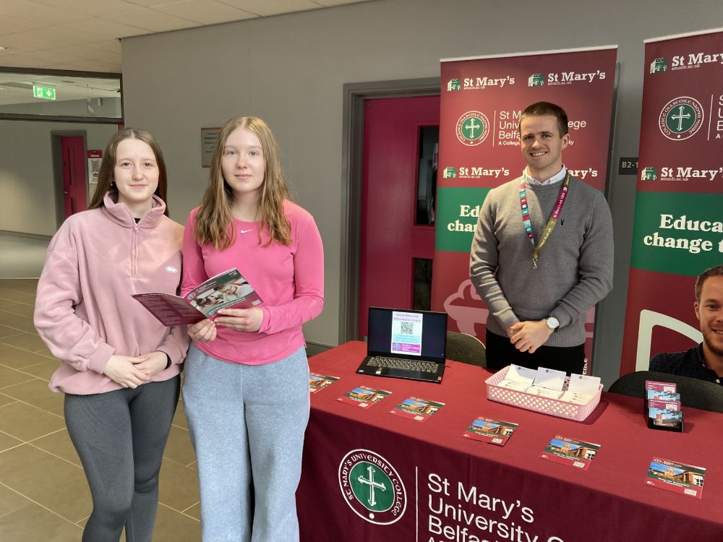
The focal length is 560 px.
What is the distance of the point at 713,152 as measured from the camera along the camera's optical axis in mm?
2721

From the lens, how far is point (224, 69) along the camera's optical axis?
5.16 m

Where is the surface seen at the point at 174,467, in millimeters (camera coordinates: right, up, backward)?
(-984, -1033, -2973)

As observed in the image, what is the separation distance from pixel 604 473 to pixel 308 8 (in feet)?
13.7

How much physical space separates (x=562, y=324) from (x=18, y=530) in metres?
2.43

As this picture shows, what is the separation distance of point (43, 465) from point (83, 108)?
5.66 meters

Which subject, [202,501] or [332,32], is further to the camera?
[332,32]

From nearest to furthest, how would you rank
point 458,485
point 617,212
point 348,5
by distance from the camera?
point 458,485 < point 617,212 < point 348,5

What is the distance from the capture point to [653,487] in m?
1.34

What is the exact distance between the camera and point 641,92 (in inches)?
132

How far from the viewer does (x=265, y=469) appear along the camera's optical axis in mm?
1646

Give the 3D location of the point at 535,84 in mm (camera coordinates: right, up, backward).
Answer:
(1036, 1109, -3363)

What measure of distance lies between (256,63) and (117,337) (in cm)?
385

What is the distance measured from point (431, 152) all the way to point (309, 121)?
1077mm

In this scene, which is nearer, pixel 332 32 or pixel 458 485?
pixel 458 485

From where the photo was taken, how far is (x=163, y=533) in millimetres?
2387

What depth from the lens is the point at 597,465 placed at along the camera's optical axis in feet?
4.75

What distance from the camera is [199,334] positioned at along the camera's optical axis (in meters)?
1.61

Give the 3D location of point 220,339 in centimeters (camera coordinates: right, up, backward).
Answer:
(-41, -20, -164)

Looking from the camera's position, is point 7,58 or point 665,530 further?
point 7,58

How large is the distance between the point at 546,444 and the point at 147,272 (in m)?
1.26

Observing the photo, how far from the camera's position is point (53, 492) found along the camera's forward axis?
2.72m

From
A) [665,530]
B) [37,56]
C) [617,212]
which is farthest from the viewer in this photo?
[37,56]
